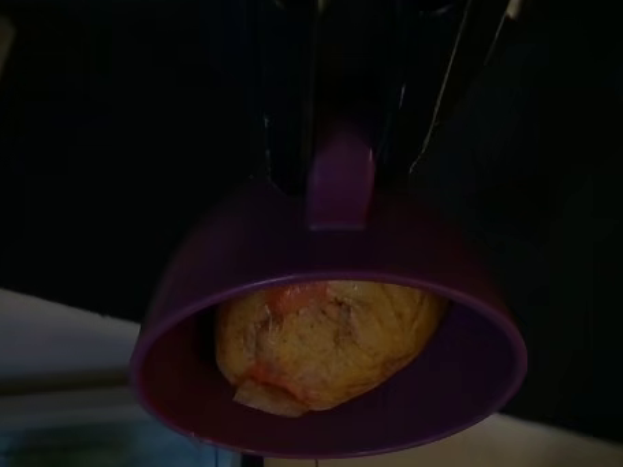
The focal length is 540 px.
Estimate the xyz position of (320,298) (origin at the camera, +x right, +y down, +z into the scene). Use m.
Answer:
(0.002, 0.016, 0.132)

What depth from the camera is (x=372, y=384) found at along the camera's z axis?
0.151m

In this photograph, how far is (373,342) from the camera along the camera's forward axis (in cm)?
13.8

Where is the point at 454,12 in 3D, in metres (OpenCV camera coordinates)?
(0.017, -0.026, 0.065)

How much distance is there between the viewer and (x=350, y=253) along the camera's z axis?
87mm

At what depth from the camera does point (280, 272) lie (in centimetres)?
8.7

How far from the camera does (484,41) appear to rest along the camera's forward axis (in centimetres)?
7.1

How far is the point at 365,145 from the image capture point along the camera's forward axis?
0.277 ft

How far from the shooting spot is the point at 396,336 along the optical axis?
0.445 feet

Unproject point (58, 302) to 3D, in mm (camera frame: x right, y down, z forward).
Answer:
(-341, 93, 710)

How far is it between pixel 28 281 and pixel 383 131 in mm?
731

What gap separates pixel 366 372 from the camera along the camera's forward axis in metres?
0.150

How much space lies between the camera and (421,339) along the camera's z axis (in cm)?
14.4
